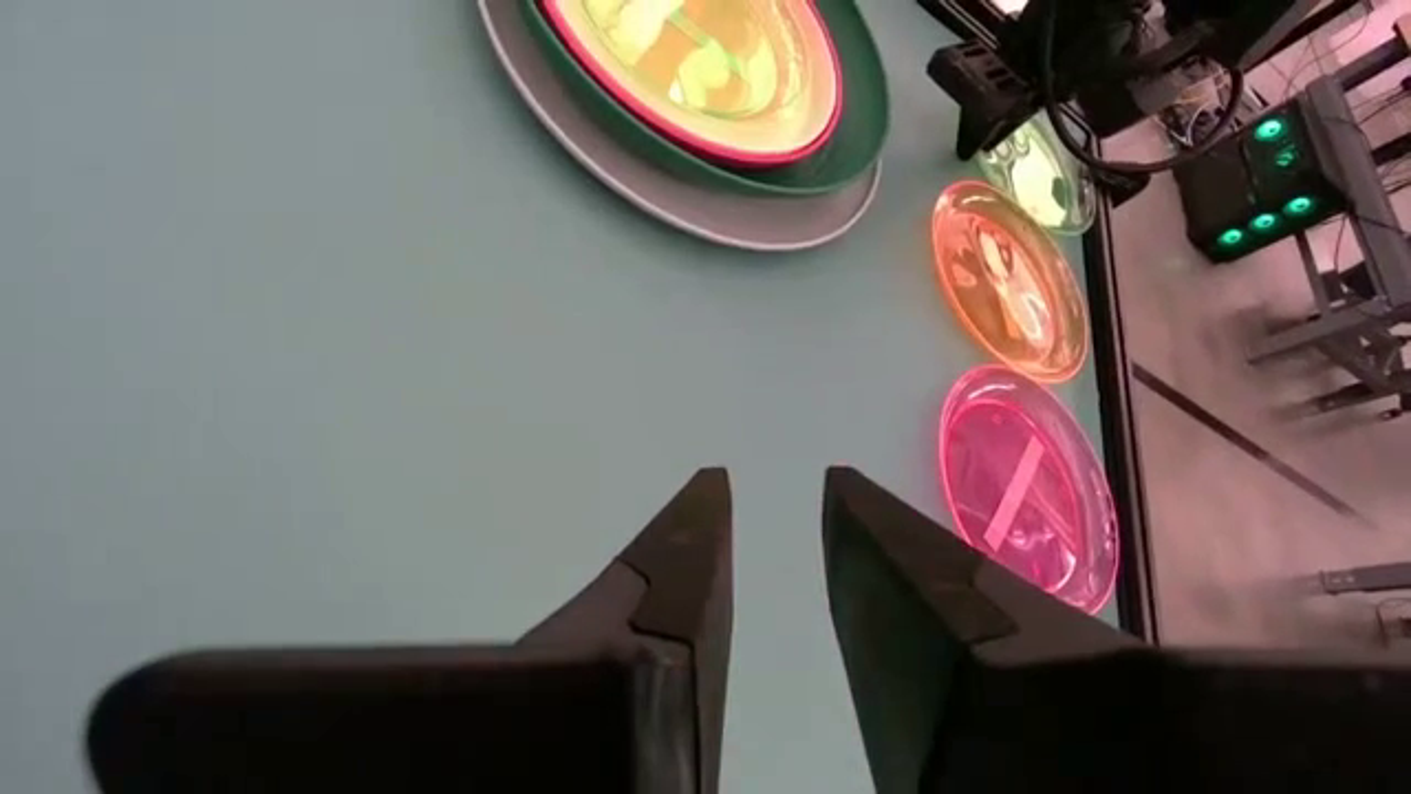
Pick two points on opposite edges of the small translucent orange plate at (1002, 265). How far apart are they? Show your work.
Actual size ≈ 15.8 cm
Opposite edges: (950, 186), (1066, 379)
Apparent size = √((1066 − 950)² + (379 − 186)²) = 225 px
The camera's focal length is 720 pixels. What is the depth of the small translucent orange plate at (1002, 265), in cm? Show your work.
Depth = focal length × actual size / apparent size = 720 × 15.8 / 225 = 50.6 cm
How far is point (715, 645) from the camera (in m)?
0.080
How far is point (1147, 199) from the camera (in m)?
3.000
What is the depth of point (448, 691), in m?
0.035
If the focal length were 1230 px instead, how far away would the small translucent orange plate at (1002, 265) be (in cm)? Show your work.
Depth = focal length × actual size / apparent size = 1230 × 15.8 / 225 = 86.4 cm
